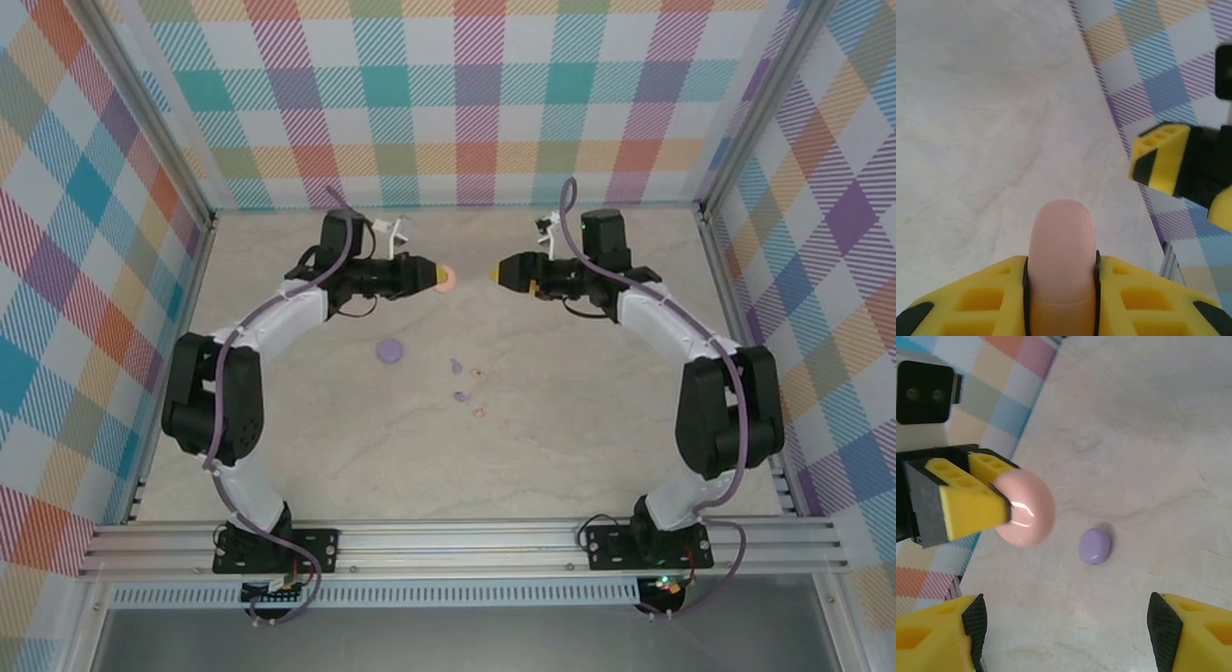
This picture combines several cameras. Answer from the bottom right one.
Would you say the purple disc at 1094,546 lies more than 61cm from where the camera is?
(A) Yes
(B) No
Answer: (B)
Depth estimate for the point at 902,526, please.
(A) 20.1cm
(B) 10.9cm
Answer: (A)
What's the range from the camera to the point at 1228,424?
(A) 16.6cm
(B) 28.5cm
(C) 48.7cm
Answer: (B)
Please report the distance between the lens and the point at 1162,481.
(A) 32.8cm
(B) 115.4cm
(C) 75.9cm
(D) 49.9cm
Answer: (A)
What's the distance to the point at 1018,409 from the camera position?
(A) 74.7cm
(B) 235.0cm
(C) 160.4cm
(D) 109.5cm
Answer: (A)
